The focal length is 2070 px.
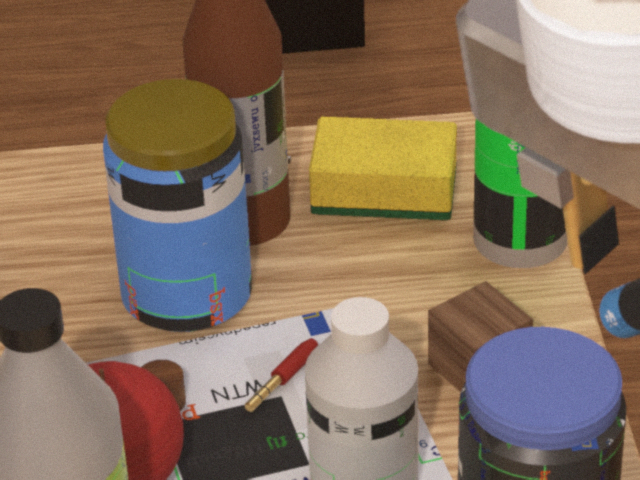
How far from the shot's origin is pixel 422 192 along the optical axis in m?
1.315

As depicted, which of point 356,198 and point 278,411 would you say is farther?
point 356,198

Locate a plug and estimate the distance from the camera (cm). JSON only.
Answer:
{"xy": [283, 372], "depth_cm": 120.6}

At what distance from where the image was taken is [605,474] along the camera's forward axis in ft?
3.285

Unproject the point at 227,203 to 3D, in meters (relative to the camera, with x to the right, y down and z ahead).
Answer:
(-0.054, -0.021, 1.201)

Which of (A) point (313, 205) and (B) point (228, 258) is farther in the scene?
(A) point (313, 205)

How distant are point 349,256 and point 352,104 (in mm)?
1538

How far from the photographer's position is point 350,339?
106.4 centimetres

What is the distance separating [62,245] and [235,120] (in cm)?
15.3

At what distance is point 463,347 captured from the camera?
3.866 ft

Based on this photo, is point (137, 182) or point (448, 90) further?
point (448, 90)

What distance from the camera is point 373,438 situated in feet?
3.566

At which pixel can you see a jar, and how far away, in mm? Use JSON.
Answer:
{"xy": [178, 204], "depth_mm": 1183}

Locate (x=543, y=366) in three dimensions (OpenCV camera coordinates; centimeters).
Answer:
(10.9, 6.2, 100.5)

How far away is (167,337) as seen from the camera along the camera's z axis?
1.249 m

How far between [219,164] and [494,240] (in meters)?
0.199

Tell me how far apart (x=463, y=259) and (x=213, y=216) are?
18.4cm

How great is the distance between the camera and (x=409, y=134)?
1.339m

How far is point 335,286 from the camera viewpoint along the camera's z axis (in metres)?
1.281
